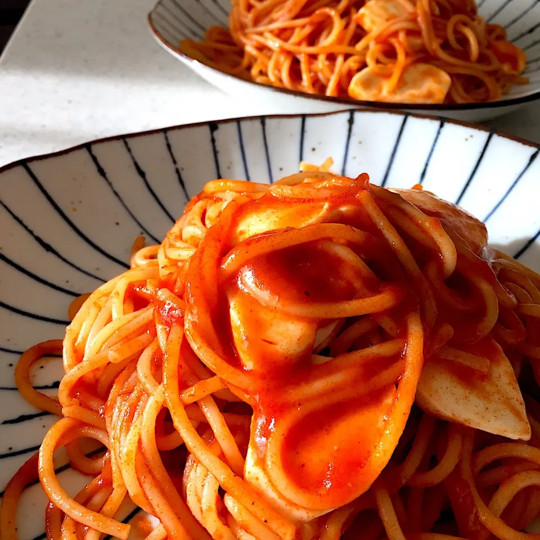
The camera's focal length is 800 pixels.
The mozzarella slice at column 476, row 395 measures 27 mm across.
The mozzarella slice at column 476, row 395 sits 197 mm from the camera.
